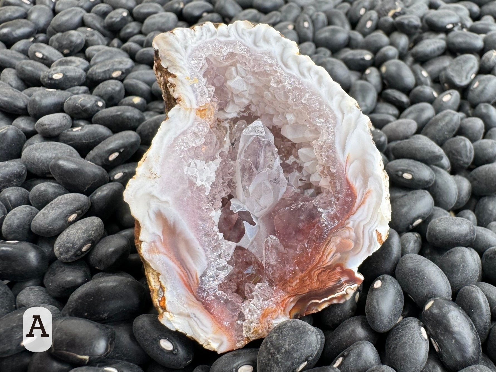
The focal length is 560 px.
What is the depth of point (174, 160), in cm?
8.1
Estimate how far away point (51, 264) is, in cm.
9.6
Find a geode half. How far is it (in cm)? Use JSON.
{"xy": [253, 185], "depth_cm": 9.2}
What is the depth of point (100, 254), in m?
0.09
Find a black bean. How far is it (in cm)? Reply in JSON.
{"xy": [114, 295], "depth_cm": 8.7}
